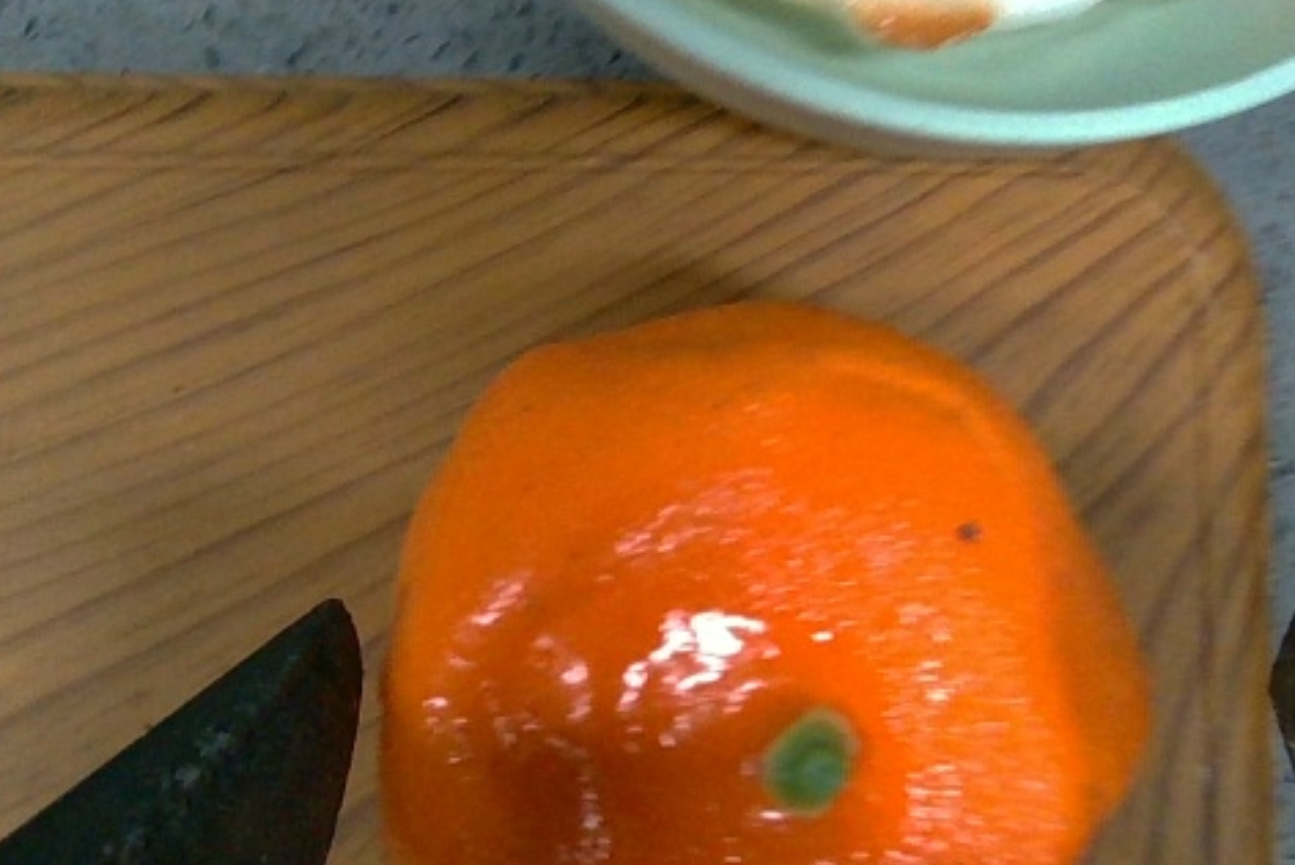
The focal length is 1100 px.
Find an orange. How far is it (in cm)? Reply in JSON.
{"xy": [766, 693], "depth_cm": 8.1}
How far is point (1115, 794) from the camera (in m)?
0.09
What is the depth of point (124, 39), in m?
0.15
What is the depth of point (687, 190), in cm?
14.1
